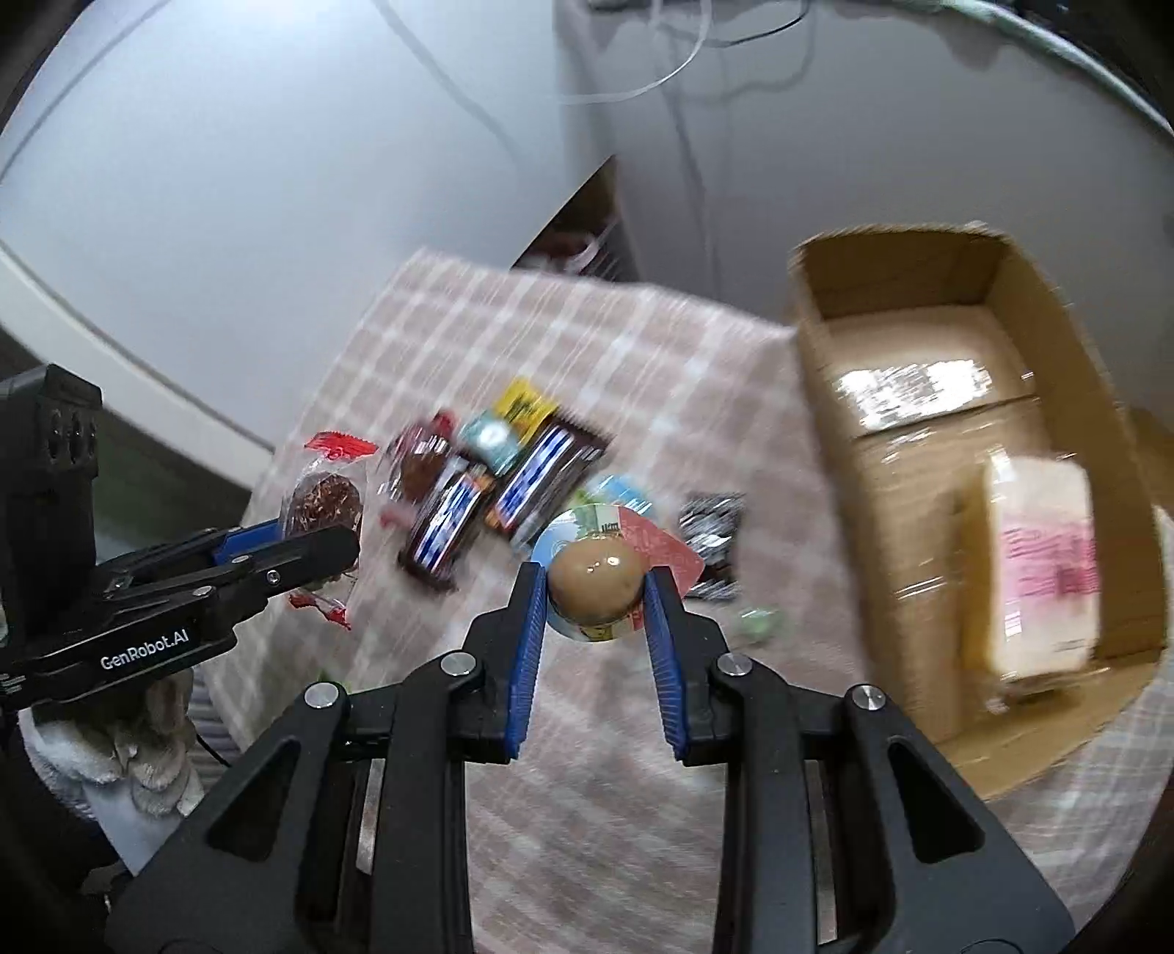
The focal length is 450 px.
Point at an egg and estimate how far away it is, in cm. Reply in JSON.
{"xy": [596, 574], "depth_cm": 11.6}
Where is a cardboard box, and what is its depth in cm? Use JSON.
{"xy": [939, 349], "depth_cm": 20.6}
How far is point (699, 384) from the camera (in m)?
0.247
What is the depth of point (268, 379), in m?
0.323
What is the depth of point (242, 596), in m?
0.114
